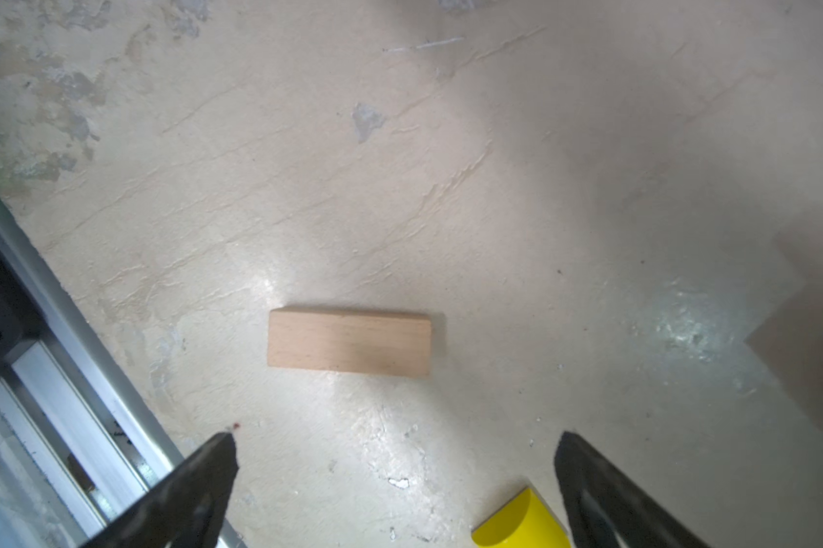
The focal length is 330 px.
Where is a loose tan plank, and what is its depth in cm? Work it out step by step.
Pixel: (349, 342)
Opposite edges: (268, 333), (432, 347)
Size in the image = √((432 − 268)² + (347 − 333)²) = 165 px
True size ≈ 7.5 cm
Distance from the camera = focal length × true size ÷ size in the image = 330 × 7.5 ÷ 165 = 15.0 cm
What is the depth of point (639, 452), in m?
0.155
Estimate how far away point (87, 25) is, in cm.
17.4
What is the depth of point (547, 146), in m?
0.158
